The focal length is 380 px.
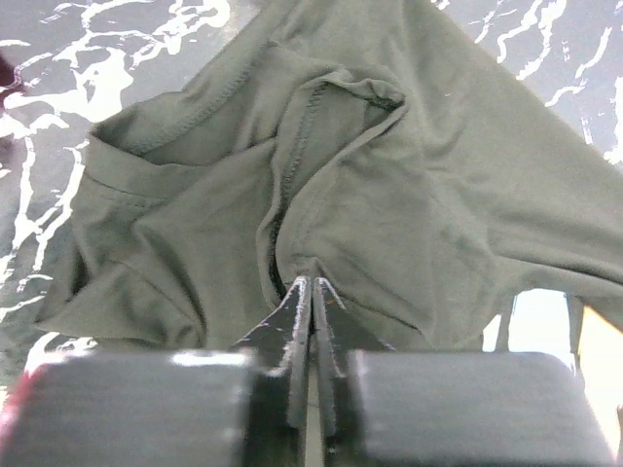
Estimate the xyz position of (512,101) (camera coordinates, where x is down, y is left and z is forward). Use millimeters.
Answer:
(-86, -124, 238)

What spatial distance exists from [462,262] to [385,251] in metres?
0.046

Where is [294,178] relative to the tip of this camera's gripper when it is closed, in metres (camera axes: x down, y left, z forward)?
(-0.048, 0.008, 0.033)

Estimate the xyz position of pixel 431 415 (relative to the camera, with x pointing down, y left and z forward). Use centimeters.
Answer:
(1.4, -0.9, 3.1)

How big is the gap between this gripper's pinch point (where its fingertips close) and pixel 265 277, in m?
0.030

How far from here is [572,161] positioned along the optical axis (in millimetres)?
242

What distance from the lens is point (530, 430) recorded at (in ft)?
0.098

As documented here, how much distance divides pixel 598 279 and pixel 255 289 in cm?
19.0

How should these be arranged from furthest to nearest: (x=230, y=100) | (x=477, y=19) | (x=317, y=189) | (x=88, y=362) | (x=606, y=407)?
(x=477, y=19)
(x=606, y=407)
(x=230, y=100)
(x=317, y=189)
(x=88, y=362)

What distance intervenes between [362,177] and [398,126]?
32 mm

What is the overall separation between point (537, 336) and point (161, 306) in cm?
20.8

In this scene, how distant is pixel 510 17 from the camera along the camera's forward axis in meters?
0.256

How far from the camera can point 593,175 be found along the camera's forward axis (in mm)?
244

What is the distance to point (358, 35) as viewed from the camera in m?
0.214

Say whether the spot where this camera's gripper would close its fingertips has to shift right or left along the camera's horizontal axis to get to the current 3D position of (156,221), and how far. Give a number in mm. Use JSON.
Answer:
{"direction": "left", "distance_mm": 69}

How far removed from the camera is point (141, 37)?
198mm

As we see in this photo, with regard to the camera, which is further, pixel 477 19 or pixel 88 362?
pixel 477 19

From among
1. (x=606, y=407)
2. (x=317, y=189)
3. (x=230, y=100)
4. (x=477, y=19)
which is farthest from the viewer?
(x=477, y=19)

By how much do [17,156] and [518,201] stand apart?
0.882ft

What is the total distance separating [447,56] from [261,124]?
12.9 cm

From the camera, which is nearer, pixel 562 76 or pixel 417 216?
pixel 417 216

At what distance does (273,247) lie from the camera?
17.4 centimetres

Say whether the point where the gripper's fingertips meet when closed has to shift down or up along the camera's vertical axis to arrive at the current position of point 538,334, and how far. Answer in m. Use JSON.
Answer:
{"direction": "down", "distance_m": 0.038}

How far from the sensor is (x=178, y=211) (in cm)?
17.0

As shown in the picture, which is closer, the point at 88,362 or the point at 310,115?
the point at 88,362

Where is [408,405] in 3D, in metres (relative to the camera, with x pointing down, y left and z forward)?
(0.014, -0.008, 0.031)

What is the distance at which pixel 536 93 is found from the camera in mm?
251
